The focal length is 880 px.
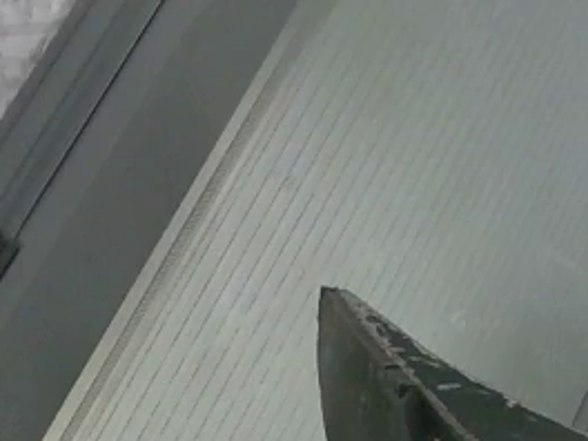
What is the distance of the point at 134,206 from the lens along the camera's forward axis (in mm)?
182

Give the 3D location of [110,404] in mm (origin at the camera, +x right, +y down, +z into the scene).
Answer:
(-40, 40, 185)

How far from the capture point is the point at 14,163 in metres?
0.213

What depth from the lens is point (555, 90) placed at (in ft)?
0.901

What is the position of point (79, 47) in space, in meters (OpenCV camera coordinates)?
(-0.059, -0.047, 0.232)

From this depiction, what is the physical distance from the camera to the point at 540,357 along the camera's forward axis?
293 millimetres

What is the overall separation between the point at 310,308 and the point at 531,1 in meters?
0.113

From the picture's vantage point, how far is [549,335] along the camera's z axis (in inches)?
11.57

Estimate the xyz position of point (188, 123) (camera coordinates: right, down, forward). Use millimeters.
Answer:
(-23, -21, 187)

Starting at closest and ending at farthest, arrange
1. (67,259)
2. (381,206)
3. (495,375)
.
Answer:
(67,259) → (381,206) → (495,375)

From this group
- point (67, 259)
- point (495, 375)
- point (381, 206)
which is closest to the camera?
point (67, 259)

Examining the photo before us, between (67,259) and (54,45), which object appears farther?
(54,45)

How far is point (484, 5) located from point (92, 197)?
0.129 meters

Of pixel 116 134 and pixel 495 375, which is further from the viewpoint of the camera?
pixel 495 375

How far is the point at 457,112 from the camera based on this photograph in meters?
0.246

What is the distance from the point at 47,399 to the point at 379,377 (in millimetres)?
91

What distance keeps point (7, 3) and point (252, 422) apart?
145mm

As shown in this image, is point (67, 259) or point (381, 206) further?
point (381, 206)

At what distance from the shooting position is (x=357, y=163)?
0.224 meters

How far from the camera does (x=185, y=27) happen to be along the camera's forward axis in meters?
0.185

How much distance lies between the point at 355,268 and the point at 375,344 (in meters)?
0.112

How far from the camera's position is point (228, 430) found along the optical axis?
20.9 centimetres

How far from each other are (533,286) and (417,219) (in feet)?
0.200
